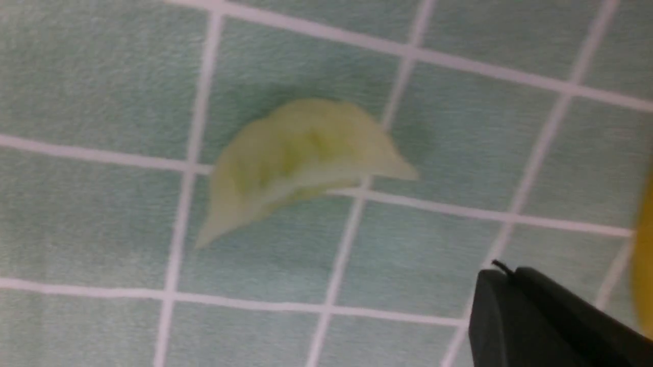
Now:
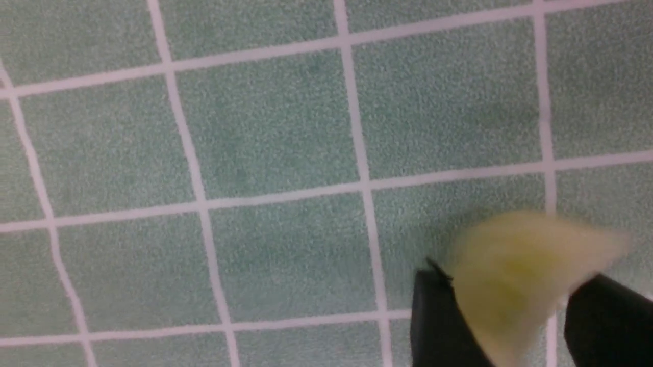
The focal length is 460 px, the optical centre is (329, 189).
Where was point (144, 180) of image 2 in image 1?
out of view
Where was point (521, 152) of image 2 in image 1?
[392, 27]
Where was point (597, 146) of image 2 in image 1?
[459, 47]
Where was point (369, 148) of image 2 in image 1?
out of view
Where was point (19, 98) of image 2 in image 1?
out of view
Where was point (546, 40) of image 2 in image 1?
out of view
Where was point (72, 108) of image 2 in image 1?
out of view
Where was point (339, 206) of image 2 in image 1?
[179, 22]
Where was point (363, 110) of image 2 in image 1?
out of view
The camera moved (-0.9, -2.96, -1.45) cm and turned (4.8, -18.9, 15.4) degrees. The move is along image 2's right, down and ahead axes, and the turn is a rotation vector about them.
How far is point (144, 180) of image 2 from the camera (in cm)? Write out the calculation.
In image 1: out of view, so can't triangulate
Estimated depth ≈ 13.9 cm
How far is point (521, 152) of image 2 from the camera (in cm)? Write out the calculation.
In image 1: (392, 27)
Lens distortion: small
Without the rotation = (392, 27) rotated by (-4.8, 18.9, -15.4) degrees = (508, 24)
Parallax in y = 24 - 152 = -128 px
Pixels from centre = 24 - 189 = -165 px
Depth = (focal length * move down - pixels from centre * move ahead) / parallax = (460 * (-2.96) - (-165) * (-1.45)) / (-128) = (-1361.6 - 239.25) / (-128) = -1600.85 / (-128) = 12.5 cm
